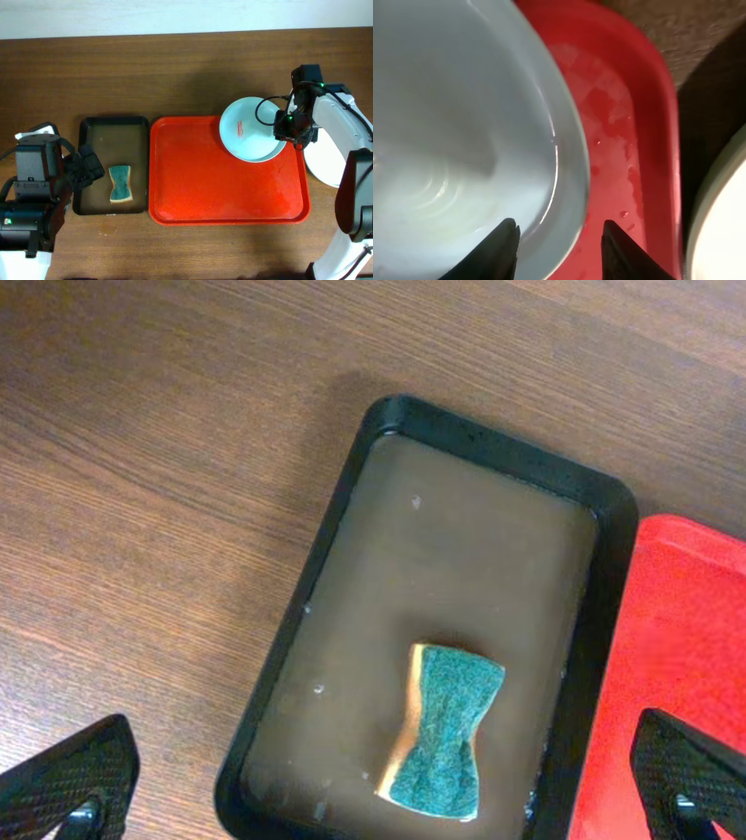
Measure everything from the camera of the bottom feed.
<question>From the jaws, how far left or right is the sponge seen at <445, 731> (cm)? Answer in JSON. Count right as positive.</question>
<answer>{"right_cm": 3.1}</answer>
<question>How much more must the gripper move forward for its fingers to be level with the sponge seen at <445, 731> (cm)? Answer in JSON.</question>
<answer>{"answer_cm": 14.6}</answer>
